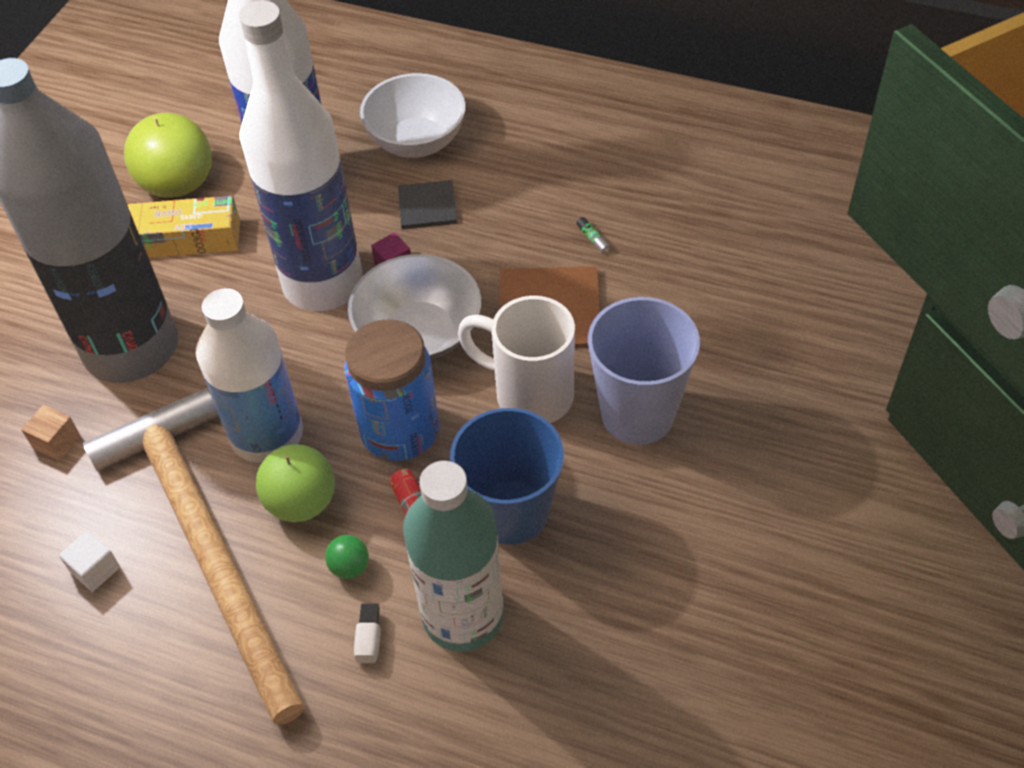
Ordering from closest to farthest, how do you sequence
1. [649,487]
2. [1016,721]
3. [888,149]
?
[888,149] < [1016,721] < [649,487]

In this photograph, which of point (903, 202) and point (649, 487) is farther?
point (649, 487)

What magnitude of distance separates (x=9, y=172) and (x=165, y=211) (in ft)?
0.892

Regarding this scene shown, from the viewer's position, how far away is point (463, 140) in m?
1.285

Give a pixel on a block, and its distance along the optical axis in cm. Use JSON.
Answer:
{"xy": [51, 432], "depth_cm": 105.3}

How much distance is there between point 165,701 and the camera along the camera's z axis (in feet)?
3.087

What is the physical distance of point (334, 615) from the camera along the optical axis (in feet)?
3.207

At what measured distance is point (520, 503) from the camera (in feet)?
3.068

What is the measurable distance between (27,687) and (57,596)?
7.6 cm

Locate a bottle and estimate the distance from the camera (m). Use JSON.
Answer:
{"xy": [247, 378], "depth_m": 0.971}

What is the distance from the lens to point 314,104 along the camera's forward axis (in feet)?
3.313

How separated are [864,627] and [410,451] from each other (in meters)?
0.383

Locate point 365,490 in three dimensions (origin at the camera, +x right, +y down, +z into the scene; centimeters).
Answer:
(-12.1, 8.8, 104.3)

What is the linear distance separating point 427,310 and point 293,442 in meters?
0.179

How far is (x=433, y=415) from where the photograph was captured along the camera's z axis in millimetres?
1040

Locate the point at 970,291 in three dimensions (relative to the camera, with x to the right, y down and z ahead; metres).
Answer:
(0.254, -0.051, 0.702)

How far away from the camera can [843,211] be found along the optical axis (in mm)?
1209

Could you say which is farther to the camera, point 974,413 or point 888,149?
point 974,413

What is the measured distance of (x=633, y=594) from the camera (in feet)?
3.213
